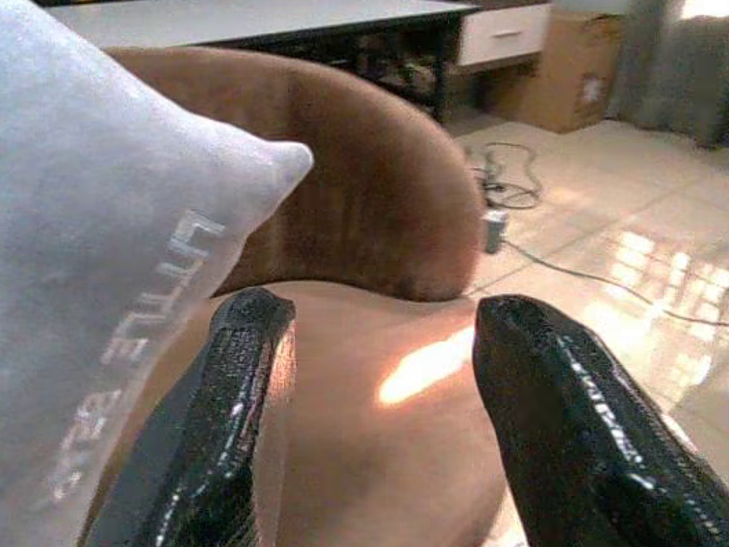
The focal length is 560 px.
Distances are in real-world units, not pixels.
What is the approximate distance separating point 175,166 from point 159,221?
0.089 ft

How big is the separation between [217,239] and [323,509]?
346 millimetres

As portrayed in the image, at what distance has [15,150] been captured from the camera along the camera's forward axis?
19.4 cm

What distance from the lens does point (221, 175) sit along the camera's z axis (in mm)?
269

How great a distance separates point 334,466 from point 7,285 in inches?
16.86

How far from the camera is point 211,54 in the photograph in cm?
85.2

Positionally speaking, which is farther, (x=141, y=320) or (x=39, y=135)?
(x=141, y=320)

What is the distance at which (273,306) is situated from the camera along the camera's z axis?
8.8 centimetres

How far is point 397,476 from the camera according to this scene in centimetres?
57.1

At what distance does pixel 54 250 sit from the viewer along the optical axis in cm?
20.2

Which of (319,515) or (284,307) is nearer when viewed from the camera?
(284,307)

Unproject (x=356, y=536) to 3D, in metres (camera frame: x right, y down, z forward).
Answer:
(-0.009, 0.247, 0.524)

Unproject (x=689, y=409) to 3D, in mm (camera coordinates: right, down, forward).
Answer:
(678, 285, 1191)

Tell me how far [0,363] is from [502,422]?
6.92 inches

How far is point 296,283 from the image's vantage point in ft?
2.915

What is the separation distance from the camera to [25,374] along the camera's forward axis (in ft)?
0.634

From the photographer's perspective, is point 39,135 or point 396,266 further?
point 396,266

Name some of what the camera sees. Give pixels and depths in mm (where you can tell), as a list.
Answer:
- sofa seat (383, 429): 604 mm
- cardboard box (576, 68)
